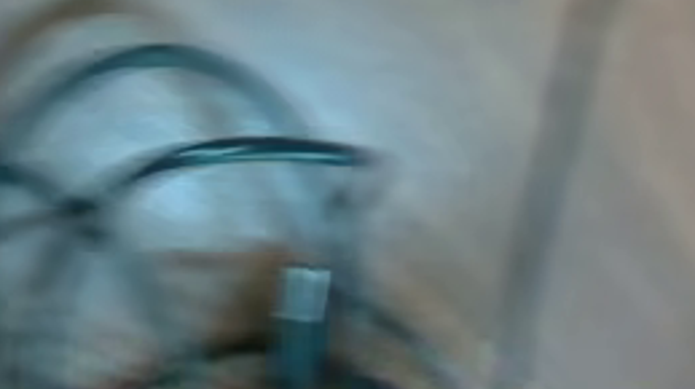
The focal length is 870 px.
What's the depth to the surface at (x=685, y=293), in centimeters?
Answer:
About 40.3 centimeters
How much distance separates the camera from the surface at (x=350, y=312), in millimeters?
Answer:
About 247 millimeters
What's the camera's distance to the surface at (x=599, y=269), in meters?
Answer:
About 0.339 meters
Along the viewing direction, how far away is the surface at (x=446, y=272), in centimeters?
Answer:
About 27.1 centimeters
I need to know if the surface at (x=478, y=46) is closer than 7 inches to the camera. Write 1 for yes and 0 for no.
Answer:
0
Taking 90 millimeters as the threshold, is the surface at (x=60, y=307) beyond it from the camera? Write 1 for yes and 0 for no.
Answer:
1
